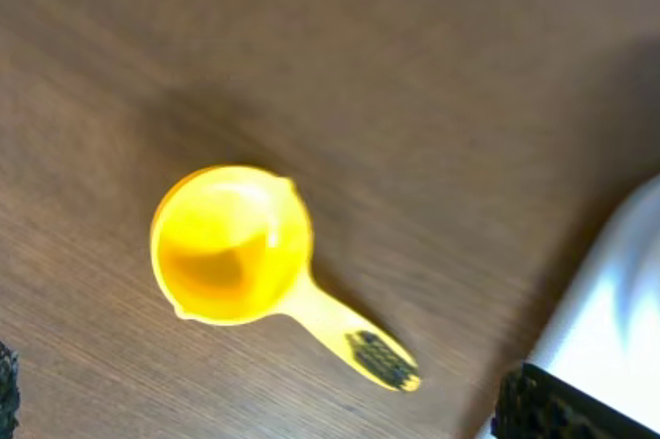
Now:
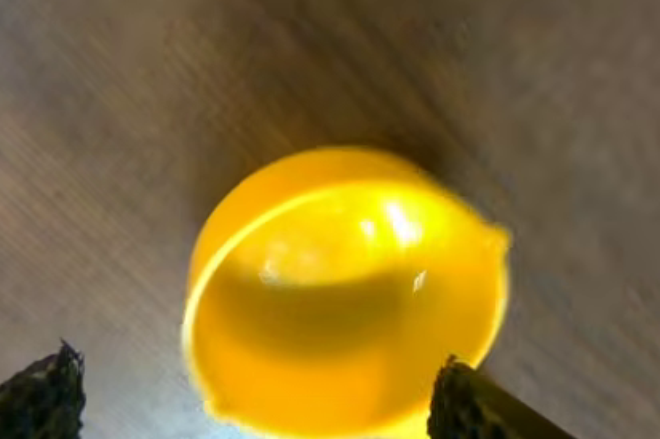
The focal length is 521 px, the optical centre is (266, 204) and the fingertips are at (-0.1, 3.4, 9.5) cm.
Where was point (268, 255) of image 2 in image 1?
[192, 240]
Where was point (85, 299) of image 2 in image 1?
[99, 297]
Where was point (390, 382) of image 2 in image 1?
[273, 282]
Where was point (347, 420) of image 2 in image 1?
[256, 307]
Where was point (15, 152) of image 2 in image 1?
[44, 222]
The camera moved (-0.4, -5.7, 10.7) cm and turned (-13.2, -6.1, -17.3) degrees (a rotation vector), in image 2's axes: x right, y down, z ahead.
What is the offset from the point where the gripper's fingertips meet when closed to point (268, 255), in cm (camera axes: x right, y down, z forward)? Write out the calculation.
Same point in image 1: (192, 240)
Lens distortion: small
Corrected for the turn = (192, 240) rotated by (13.2, 6.1, 17.3) degrees = (257, 106)
Parallax in y = 106 - 255 = -149 px
Pixels from centre = 106 - 204 = -98 px
Depth = (focal length * move down - pixels from centre * move ahead) / parallax = (521 * (-5.7) - (-98) * 10.7) / (-149) = (-2969.7 - (-1048.6)) / (-149) = -1921.1 / (-149) = 12.9 cm
Right of the camera = (x - centre x) * depth / focal length = (268 - 266) * 12.9 / 521 = 0.0 cm
Down from the camera = (y - centre y) * depth / focal length = (255 - 204) * 12.9 / 521 = 1.3 cm
From the fingertips = (right, down, depth) - fingertips = (0.0, 1.3, 12.9) - (-0.1, 3.4, 9.5) = (0.1, -2.1, 3.4) cm
Is that point where the fingertips would close? no
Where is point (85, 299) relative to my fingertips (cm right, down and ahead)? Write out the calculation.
Same point in image 1: (99, 297)
Lens distortion: small
Corrected for the turn = (99, 297) rotated by (13.2, 6.1, 17.3) degrees = (157, 133)
Parallax in y = 133 - 299 = -166 px
Pixels from centre = 133 - 204 = -71 px
Depth = (focal length * move down - pixels from centre * move ahead) / parallax = (521 * (-5.7) - (-71) * 10.7) / (-166) = (-2969.7 - (-759.7)) / (-166) = -2210 / (-166) = 13.3 cm
Right of the camera = (x - centre x) * depth / focal length = (85 - 266) * 13.3 / 521 = -4.6 cm
Down from the camera = (y - centre y) * depth / focal length = (299 - 204) * 13.3 / 521 = 2.4 cm
From the fingertips = (right, down, depth) - fingertips = (-4.6, 2.4, 13.3) - (-0.1, 3.4, 9.5) = (-4.5, -1.0, 3.8) cm
Is that point where the fingertips would close? no
